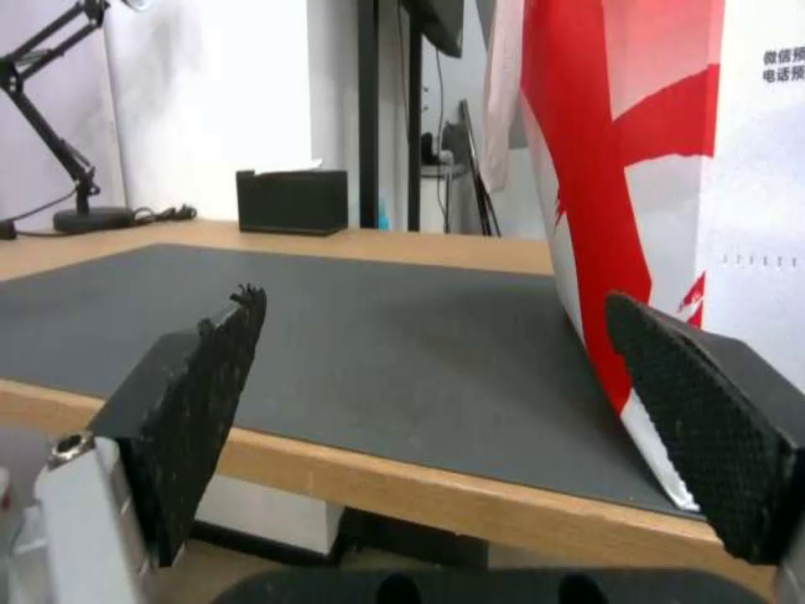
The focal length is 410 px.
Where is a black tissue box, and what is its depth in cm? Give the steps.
Location: (292, 201)
Opposite edges: (237, 204), (347, 202)
Size in the image = sqrt((347 - 237)^2 + (204 - 202)^2) = 110 px
True size ≈ 22.7 cm
Depth = focal length * true size / size in the image = 410 * 22.7 / 110 = 84.6 cm
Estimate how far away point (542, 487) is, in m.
0.240
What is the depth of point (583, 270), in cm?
26.6
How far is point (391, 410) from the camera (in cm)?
30.0
